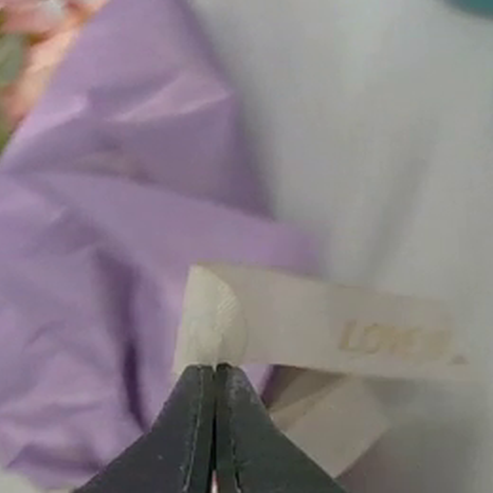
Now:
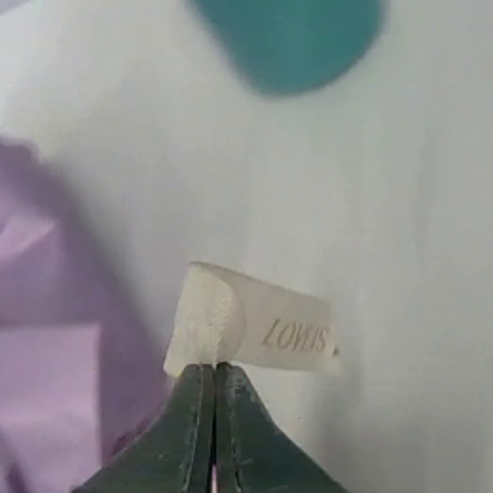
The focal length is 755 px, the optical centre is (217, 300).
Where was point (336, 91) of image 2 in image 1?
out of view
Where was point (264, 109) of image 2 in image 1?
[455, 23]
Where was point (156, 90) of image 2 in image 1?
out of view
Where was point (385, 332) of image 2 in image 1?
out of view
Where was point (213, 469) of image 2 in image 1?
on the gripper
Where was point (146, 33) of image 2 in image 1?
out of view
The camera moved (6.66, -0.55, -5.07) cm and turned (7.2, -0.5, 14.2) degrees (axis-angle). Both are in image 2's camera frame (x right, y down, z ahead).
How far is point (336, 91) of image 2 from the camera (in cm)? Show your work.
In image 1: out of view, so can't triangulate
Estimated depth ~ 43.5 cm
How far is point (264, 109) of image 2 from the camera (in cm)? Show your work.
In image 1: (455, 23)
Lens distortion: small
Without the rotation = (455, 23) rotated by (-7.2, 0.5, -14.2) degrees = (391, 77)
Disparity in x = 391 - 264 = 127 px
Pixels from centre = 391 - 217 = 174 px
Depth = (focal length * move right - pixels from centre * move ahead) / disparity = (755 * 6.66 - 174 * (-5.07)) / 127 = (5028.3 - (-882.18)) / 127 = 5910.48 / 127 = 46.5 cm
